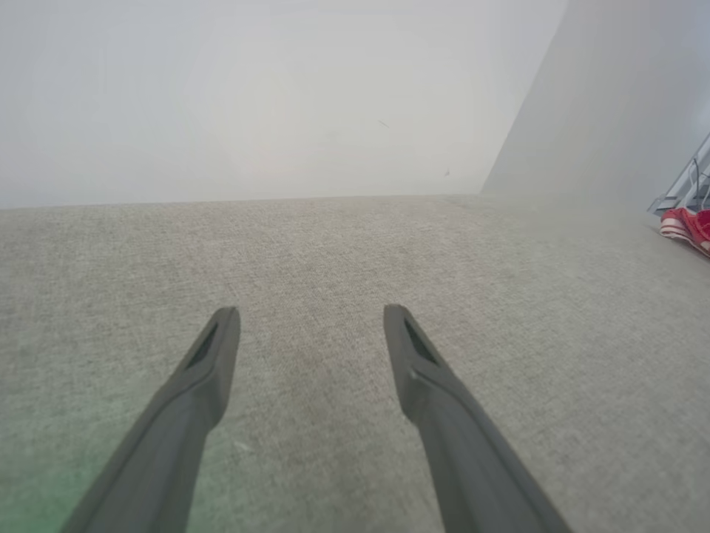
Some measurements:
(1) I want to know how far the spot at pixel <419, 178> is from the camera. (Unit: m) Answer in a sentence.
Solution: From the viewpoint of this photo, the spot at pixel <419, 178> is 0.568 meters away.
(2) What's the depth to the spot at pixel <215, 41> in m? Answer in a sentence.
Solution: The camera sees the spot at pixel <215, 41> at a depth of 0.314 meters.
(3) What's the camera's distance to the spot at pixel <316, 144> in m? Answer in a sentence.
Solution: The distance between the lens and the spot at pixel <316, 144> is 0.438 meters.
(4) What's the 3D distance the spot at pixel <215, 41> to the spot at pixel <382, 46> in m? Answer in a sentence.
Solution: The spot at pixel <215, 41> and the spot at pixel <382, 46> are 0.186 meters apart.
